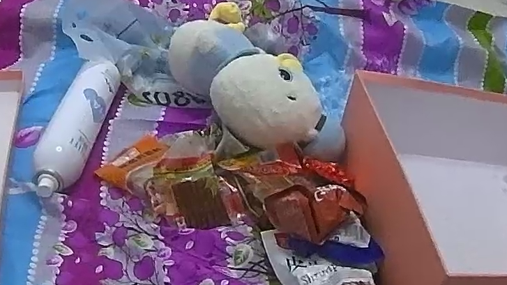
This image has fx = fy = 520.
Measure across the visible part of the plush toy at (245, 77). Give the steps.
Actual size ≈ 25.8 cm
Edges: (187, 22), (331, 160)
Apparent size = √((331 − 187)² + (160 − 22)²) = 199 px
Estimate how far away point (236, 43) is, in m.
0.64
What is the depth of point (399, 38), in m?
0.90
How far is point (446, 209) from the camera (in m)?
0.66
